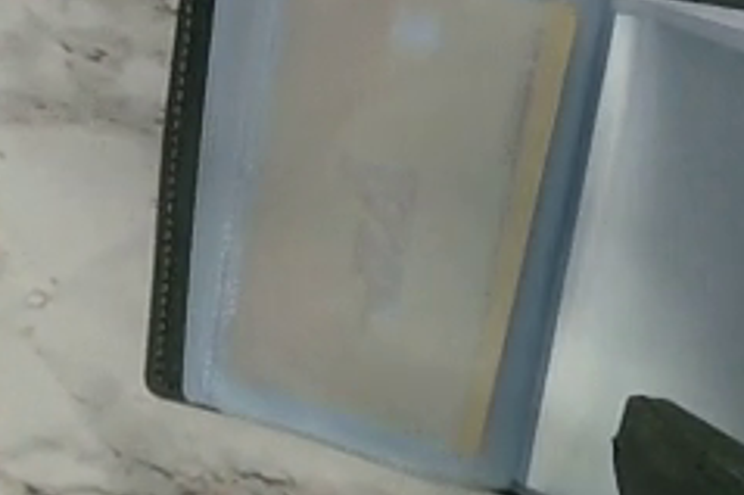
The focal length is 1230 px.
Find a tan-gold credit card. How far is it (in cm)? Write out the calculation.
Pixel: (415, 76)
Opposite edges: (259, 165), (529, 228)
Size in pixels = sqrt((529 - 259)^2 + (228 - 165)^2) = 277 px
Real size: about 5.4 cm
Distance = focal length * real size / size in pixels = 1230 * 5.4 / 277 = 24.0 cm
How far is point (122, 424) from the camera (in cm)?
28.3
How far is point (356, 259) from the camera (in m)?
0.232
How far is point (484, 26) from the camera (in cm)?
21.3
